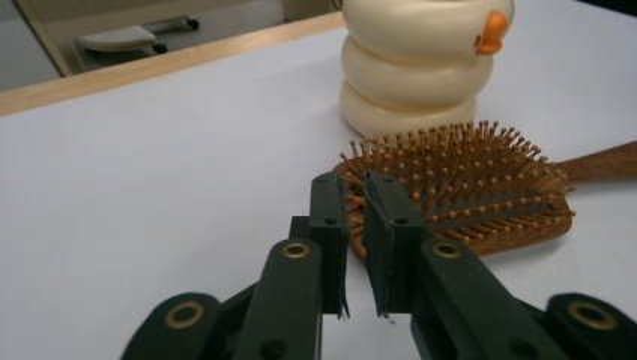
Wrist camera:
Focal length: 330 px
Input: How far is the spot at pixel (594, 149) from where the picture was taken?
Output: 23.8 centimeters.
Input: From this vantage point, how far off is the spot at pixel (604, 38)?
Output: 36.8 centimeters.
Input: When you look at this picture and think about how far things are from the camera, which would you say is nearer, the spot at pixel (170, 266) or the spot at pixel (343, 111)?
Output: The spot at pixel (170, 266).
